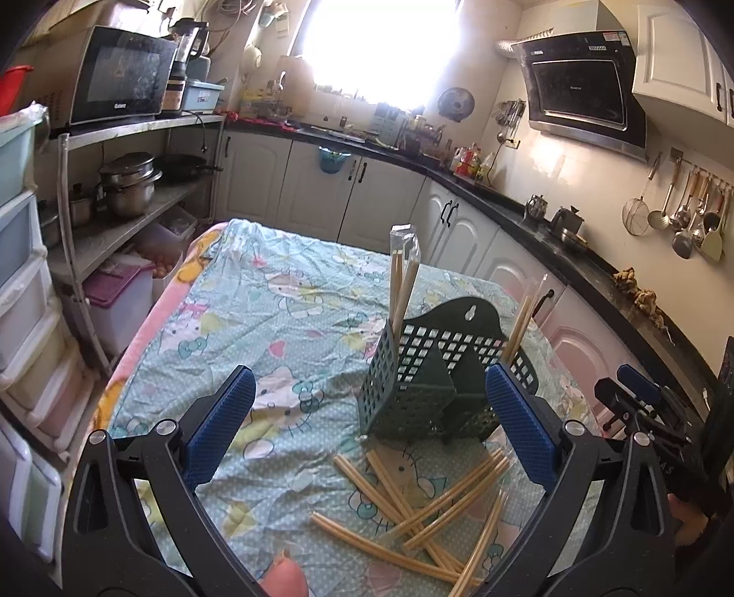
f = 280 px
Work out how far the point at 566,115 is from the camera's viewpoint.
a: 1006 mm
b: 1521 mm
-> a
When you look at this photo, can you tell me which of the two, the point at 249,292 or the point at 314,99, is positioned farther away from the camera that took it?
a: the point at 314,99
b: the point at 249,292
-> a
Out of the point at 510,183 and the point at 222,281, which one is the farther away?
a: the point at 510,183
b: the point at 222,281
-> a
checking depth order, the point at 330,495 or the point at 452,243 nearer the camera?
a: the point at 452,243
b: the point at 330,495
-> b
